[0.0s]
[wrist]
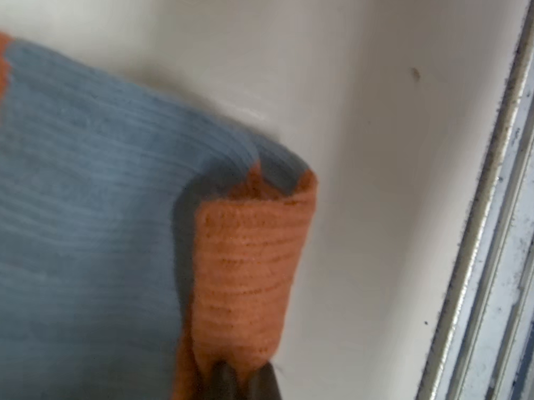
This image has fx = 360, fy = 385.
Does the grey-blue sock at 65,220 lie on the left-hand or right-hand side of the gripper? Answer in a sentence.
The grey-blue sock at 65,220 is positioned to the gripper's left.
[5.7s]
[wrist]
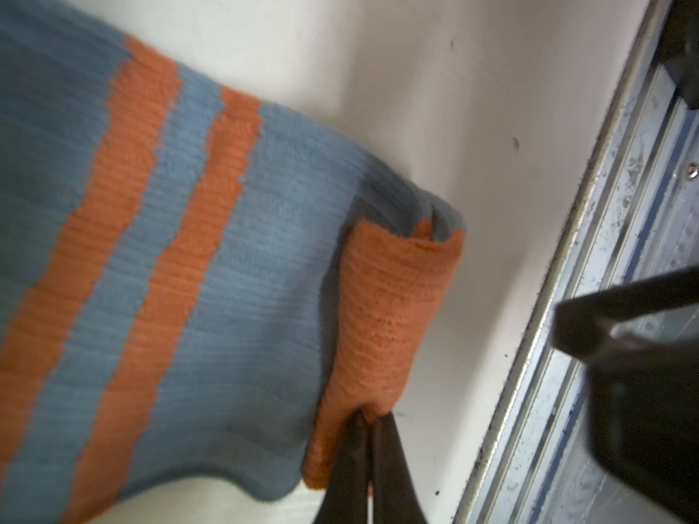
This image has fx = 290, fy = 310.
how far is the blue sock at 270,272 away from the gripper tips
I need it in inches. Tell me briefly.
The blue sock at 270,272 sits 2in from the gripper's fingertips.
